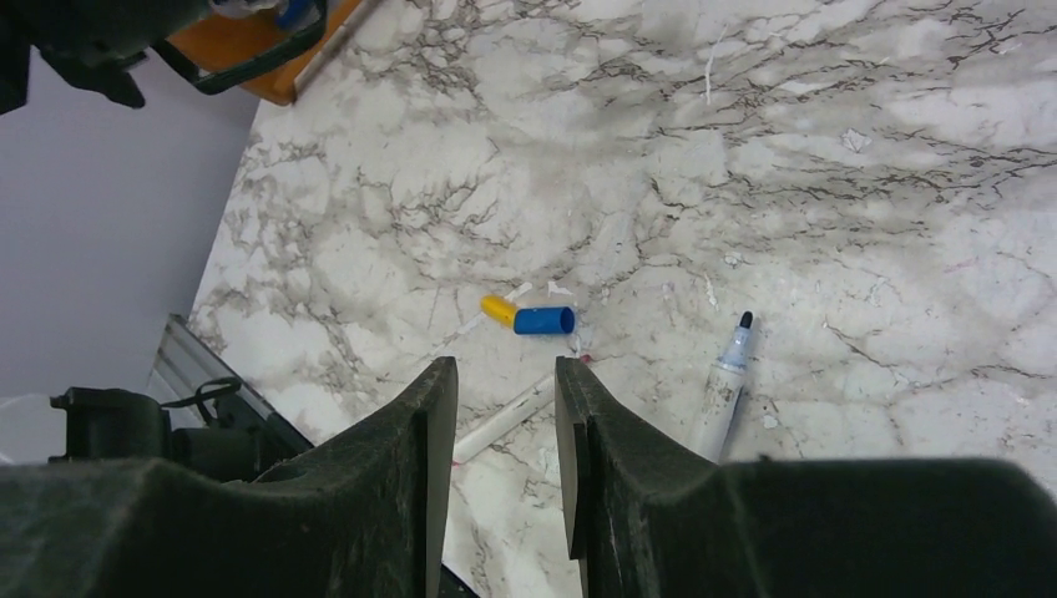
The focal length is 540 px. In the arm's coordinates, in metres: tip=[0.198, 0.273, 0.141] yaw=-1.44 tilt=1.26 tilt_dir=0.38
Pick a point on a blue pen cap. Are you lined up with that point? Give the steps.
Blue pen cap: pixel (537, 320)
Where the gripper would land if lowered straight down: (688, 407)
Gap right in the picture ≈ -0.072 m
Gap up in the picture ≈ 0.050 m
Picture right, in the arm's axes = (cos(yaw), sin(yaw)) = (cos(-1.44), sin(-1.44)) = (0.130, -0.991)
Picture up, in the arm's axes = (-sin(yaw), cos(yaw)) = (0.991, 0.130)
Move = gap right · picture right + gap up · picture up = -0.072 · (0.130, -0.991) + 0.050 · (0.991, 0.130) = (0.040, 0.078) m
Target = tip + move = (0.198, 0.273) + (0.040, 0.078) = (0.238, 0.351) m
Distance to move = √(0.040² + 0.078²) = 0.088 m
Lined up (within 0.02 m)? 0.088 ≥ 0.02, so no
